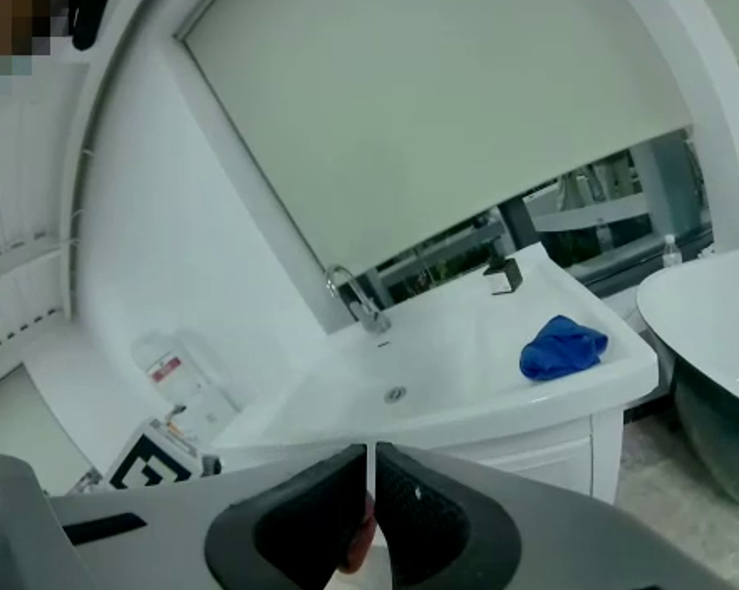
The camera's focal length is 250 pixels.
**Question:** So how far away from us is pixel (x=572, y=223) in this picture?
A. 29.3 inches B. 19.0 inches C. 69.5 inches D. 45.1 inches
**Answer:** D. 45.1 inches

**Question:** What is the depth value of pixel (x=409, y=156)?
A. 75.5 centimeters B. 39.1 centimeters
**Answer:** A. 75.5 centimeters

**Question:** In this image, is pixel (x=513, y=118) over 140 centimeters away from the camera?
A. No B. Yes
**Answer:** A. No

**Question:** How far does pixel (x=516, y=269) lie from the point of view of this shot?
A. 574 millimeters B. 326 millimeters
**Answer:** A. 574 millimeters

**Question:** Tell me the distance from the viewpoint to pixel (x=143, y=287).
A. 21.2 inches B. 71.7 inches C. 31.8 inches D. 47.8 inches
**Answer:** D. 47.8 inches

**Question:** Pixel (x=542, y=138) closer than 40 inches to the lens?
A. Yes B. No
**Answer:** A. Yes

